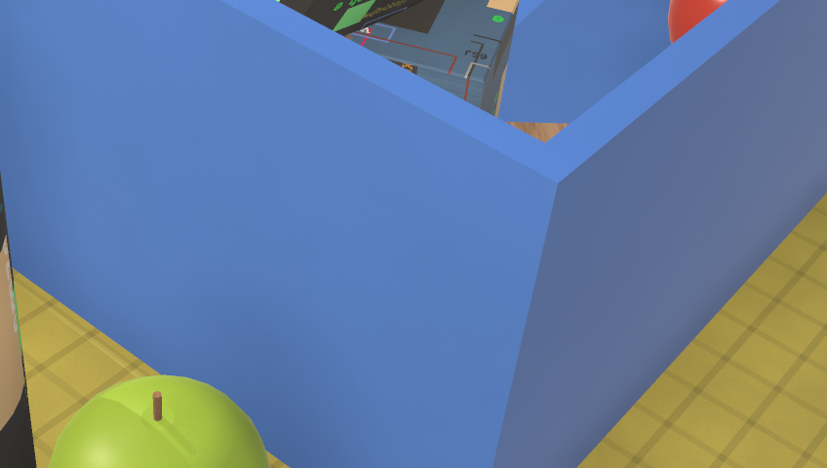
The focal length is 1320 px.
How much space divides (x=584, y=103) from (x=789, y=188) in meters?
0.131

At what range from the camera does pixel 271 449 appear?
0.457m

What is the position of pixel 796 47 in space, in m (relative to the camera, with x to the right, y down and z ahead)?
(0.126, -0.062, 0.434)

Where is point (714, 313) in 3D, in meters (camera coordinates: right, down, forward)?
(0.122, 0.032, 0.533)

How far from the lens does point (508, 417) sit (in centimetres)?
37.2

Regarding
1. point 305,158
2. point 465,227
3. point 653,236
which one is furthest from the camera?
point 653,236

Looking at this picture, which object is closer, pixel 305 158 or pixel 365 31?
pixel 305 158

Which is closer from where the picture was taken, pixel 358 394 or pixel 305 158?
pixel 305 158

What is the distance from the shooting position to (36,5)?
1.362 ft

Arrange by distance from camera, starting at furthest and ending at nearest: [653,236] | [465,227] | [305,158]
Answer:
[653,236] > [305,158] > [465,227]

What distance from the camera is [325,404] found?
0.422 meters

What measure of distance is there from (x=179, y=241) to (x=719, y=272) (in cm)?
20.7

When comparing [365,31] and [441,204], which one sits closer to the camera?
[441,204]

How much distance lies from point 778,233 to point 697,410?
0.106 m

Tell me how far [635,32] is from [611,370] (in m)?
0.295

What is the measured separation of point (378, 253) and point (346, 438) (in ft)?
0.272

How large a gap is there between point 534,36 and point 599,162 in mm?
357

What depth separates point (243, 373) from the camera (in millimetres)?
444

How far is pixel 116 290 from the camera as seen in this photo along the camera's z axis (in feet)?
1.544

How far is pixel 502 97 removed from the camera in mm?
633

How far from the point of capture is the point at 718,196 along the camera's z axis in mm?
446

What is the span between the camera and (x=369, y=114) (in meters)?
0.343

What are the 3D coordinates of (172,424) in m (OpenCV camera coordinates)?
(-0.070, 0.055, 0.383)
